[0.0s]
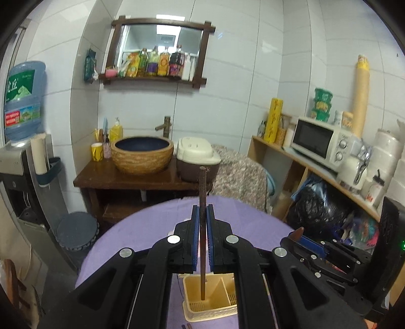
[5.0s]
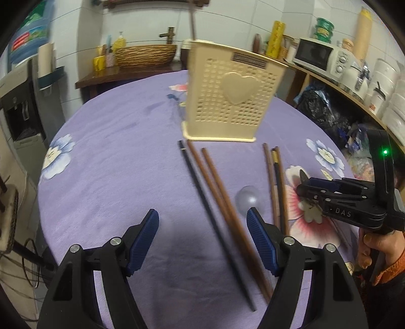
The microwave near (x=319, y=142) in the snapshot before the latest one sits 74.7cm from the camera.
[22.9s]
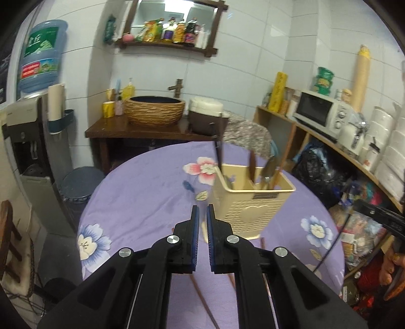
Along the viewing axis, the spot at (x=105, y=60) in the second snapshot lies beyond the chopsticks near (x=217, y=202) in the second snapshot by 52.1cm.
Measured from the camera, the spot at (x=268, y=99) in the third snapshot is 122.4cm away.
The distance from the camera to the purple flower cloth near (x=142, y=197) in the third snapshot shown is 36.6cm.
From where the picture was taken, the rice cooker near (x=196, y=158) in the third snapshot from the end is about 73.2cm away.
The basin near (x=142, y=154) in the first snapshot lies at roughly 71.1cm from the camera.
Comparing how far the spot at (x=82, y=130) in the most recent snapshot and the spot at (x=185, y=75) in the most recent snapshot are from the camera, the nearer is the spot at (x=82, y=130) in the most recent snapshot.
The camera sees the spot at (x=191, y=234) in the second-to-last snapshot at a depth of 14.4cm.
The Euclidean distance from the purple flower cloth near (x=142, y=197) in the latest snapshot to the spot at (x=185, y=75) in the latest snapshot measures 103.7cm.
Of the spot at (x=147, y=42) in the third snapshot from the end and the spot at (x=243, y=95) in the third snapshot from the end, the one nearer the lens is the spot at (x=147, y=42) in the third snapshot from the end.
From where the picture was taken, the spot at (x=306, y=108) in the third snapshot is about 88.1cm away.
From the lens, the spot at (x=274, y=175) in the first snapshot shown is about 128.1cm away.
